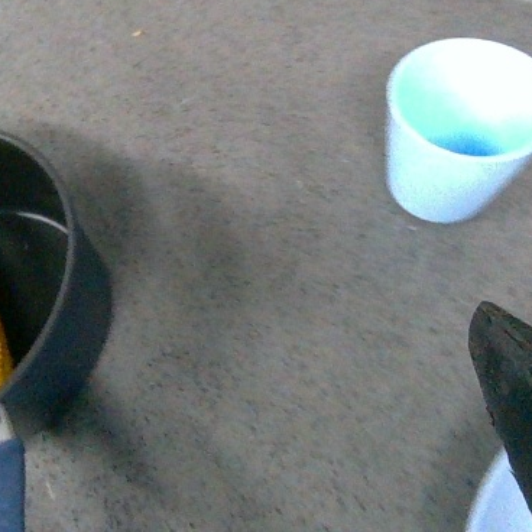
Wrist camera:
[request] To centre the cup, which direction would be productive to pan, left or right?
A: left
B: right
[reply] B
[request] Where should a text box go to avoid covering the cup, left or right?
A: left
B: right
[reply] A
